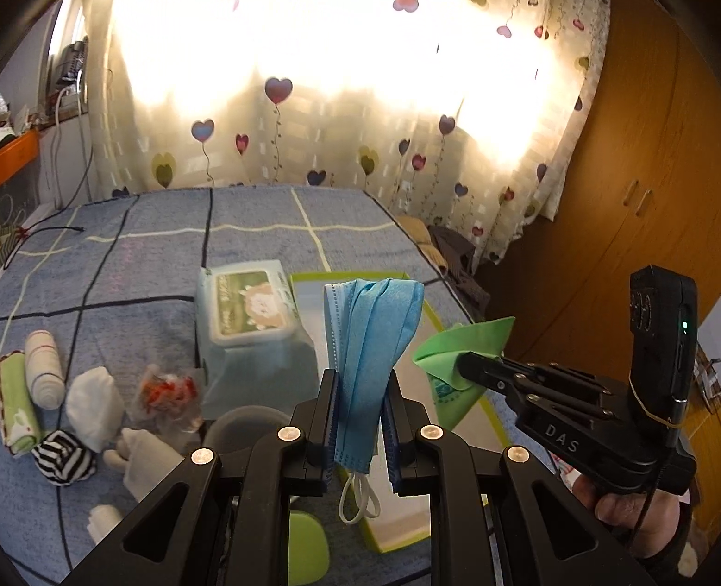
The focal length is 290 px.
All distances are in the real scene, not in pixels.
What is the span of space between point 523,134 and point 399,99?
42.7cm

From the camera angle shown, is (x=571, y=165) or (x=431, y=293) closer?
(x=431, y=293)

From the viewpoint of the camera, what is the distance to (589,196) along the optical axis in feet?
2.179

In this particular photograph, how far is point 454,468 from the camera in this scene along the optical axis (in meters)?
0.060

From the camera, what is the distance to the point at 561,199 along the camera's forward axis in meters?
0.759

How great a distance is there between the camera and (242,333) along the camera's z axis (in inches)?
7.44

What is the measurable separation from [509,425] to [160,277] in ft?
1.478

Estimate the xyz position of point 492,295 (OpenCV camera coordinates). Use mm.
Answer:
(528, 7, 1060)

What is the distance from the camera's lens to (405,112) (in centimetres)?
56.8

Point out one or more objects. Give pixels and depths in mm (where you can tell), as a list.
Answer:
- folded blue face mask (374, 347): 106 mm
- green lid (307, 551)
- striped sock (64, 458)
- grey bowl (247, 426): 157 mm
- small snack packet (168, 396): 175 mm
- green-rimmed white tray (307, 278): 319 mm

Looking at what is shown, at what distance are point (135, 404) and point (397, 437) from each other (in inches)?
8.87

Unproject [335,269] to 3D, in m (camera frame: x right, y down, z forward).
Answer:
(-0.034, -0.032, 0.391)

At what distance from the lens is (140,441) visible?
4.91 inches

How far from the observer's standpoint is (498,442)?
0.224 metres

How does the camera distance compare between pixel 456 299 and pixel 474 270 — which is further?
pixel 474 270

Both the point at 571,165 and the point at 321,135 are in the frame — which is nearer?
the point at 321,135

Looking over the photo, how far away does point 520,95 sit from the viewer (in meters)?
0.596

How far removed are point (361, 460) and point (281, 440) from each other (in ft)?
0.160
